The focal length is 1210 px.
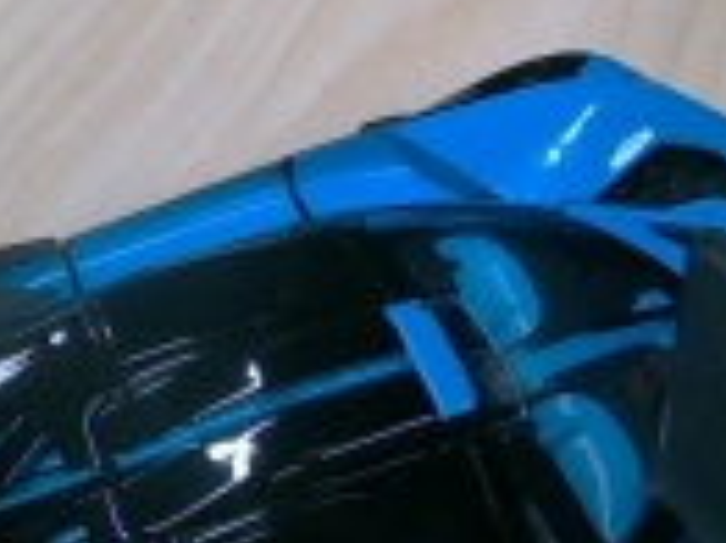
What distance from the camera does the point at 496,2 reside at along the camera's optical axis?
17.9 centimetres

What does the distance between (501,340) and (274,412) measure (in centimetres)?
2.1

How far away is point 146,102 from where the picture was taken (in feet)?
0.530

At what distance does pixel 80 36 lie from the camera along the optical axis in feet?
0.548

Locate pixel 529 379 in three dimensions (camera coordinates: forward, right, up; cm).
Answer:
(10.0, 1.3, -0.9)

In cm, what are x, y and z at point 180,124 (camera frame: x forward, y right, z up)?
(16.0, -2.5, 2.0)

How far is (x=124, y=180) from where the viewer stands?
0.506ft

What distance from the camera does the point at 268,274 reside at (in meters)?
0.101

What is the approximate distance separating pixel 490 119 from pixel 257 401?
4.3 cm

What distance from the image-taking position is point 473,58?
172 millimetres

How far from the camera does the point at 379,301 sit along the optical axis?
10.1 cm

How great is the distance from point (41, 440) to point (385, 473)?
0.026 meters

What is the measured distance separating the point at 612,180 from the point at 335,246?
31 mm

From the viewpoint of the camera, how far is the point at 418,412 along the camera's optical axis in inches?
3.74

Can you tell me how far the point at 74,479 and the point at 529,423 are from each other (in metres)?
0.036

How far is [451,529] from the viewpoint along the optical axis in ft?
0.301

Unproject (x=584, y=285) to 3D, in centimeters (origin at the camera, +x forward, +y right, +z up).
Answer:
(10.8, 1.8, -0.1)
